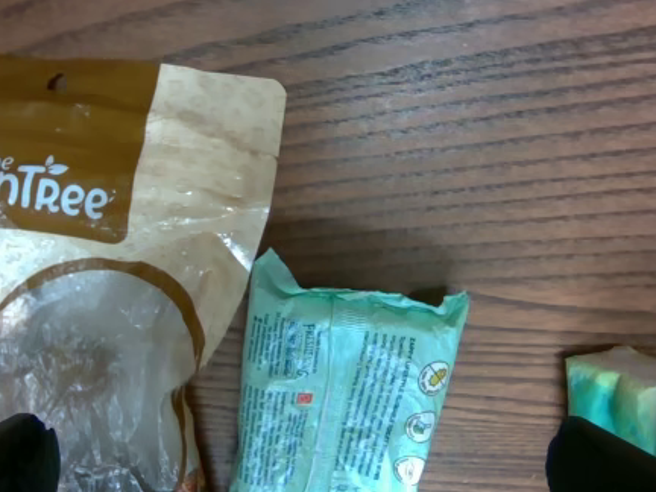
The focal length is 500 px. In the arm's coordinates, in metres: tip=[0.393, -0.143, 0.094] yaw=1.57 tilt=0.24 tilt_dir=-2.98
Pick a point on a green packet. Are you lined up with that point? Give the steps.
Green packet: pixel (351, 351)
Spot straight below the gripper: (293, 325)
Offset right in the picture ≈ 0.020 m
Offset up in the picture ≈ -0.009 m
Picture right, in the arm's axes = (cos(yaw), sin(yaw)) = (cos(1.57), sin(1.57)) = (0.001, 1.000)
Picture up, in the arm's axes = (-sin(yaw), cos(yaw)) = (-1.000, 0.001)
Move = offset right × picture right + offset up × picture up = 0.020 × (0.001, 1.000) + (-0.009) × (-1.000, 0.001) = (0.009, 0.020) m
New position = tip + move = (0.393, -0.143) + (0.009, 0.020) = (0.402, -0.123) m
Length of the move = √(0.009² + 0.020²) = 0.022 m
Lined up (within 0.02 m)? 0.022 ≥ 0.02, so no
